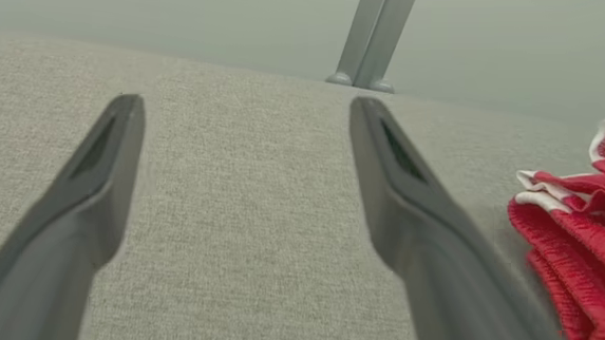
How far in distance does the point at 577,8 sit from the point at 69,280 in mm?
835

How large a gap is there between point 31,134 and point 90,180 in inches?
9.45

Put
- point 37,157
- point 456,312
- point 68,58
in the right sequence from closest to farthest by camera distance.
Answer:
point 456,312 < point 37,157 < point 68,58

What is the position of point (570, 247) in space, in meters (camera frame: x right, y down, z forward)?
(0.134, 0.037, 0.290)

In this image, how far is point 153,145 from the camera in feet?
1.008

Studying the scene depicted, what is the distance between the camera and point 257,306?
24.2 centimetres

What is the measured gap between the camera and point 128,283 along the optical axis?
0.756 ft

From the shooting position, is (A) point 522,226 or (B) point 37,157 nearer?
(B) point 37,157

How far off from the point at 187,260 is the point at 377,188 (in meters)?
0.178

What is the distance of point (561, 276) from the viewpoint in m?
0.283

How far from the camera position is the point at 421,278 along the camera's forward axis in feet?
0.262

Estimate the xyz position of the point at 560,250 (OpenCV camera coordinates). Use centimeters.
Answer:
(13.0, 3.9, 29.2)

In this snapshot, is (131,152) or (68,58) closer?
(131,152)

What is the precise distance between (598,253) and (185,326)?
194 mm

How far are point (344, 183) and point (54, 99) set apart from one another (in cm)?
19.5

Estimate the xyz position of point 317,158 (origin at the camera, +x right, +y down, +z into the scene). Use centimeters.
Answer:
(0.9, -0.8, 34.1)

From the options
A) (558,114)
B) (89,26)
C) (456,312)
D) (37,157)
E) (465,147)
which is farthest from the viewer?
(558,114)

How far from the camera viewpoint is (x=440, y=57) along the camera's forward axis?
0.777 m

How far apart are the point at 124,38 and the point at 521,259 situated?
57.8cm

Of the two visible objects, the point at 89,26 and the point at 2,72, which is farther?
the point at 89,26

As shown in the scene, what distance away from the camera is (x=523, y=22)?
756mm

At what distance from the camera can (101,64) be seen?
14.69 inches

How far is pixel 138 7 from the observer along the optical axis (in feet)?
2.187
